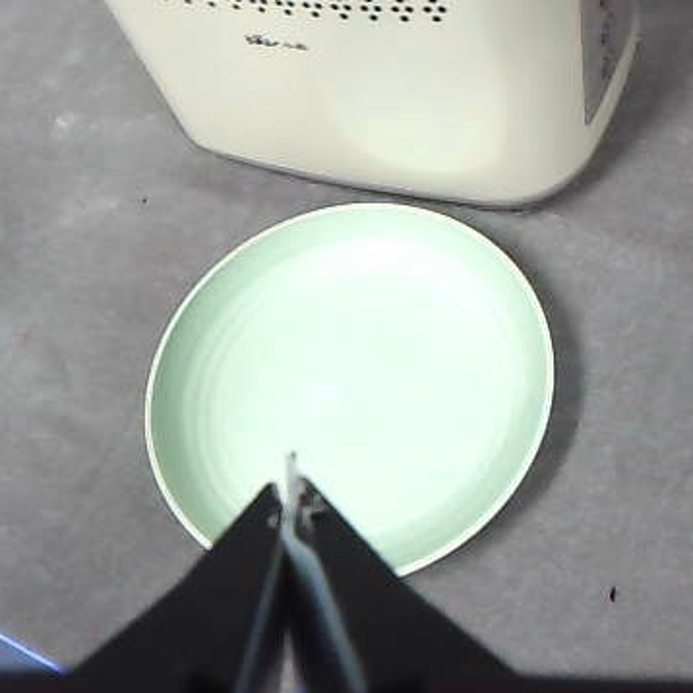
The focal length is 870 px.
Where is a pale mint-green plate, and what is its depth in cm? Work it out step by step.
Position in the image: (366, 339)
Endpoints: (156, 355), (549, 409)
Size in the image = √((549 - 156)² + (409 - 355)²) = 397 px
Physical size ≈ 19.3 cm
Depth = focal length × physical size / size in the image = 870 × 19.3 / 397 = 42.3 cm
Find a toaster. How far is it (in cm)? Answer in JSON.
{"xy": [411, 33], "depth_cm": 34.9}
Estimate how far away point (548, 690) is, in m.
0.058
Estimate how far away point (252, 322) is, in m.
0.459
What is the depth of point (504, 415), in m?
0.397
